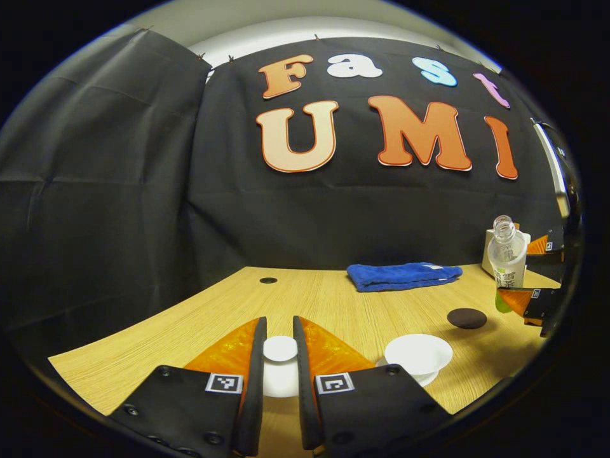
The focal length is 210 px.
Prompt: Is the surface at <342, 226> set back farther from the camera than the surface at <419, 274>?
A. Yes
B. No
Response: A

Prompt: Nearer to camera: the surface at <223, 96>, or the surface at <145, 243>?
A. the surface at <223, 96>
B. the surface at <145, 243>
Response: B

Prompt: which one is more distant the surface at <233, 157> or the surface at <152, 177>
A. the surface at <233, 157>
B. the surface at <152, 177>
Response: A

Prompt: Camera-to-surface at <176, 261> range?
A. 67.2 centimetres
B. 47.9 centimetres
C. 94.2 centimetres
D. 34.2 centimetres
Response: A

